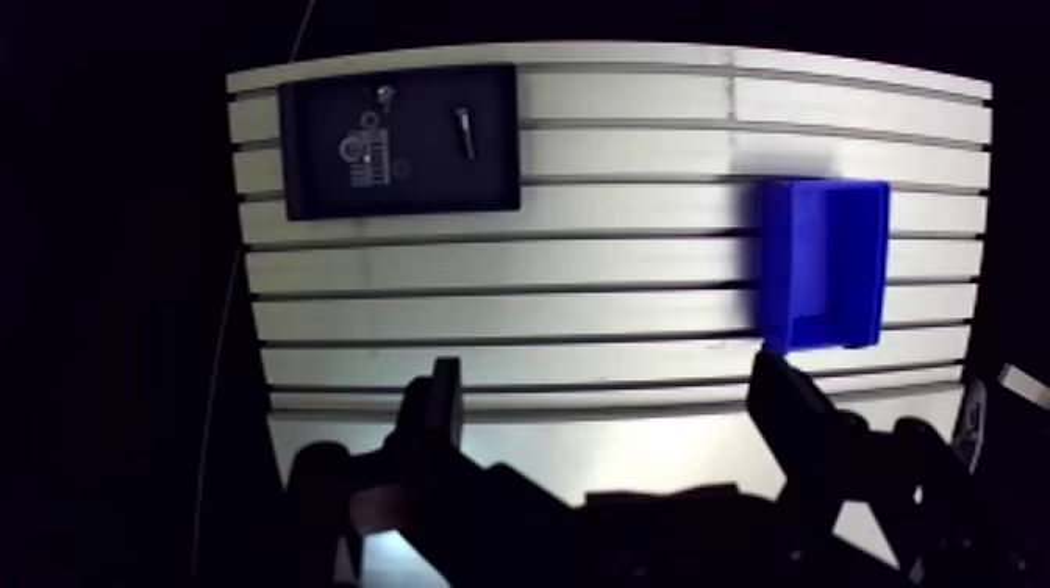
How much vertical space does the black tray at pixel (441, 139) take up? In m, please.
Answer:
0.030 m.
